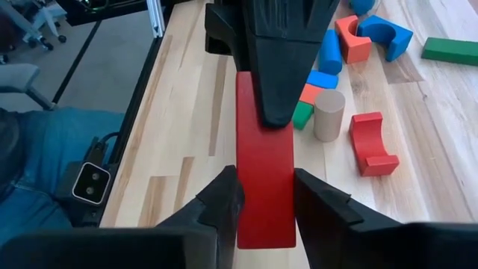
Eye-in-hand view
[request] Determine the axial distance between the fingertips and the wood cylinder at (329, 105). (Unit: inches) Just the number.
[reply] 5.5
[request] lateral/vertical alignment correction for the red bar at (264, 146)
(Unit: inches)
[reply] left: 0.1 / up: 0.6
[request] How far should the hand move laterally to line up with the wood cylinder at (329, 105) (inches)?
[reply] right: 3.0
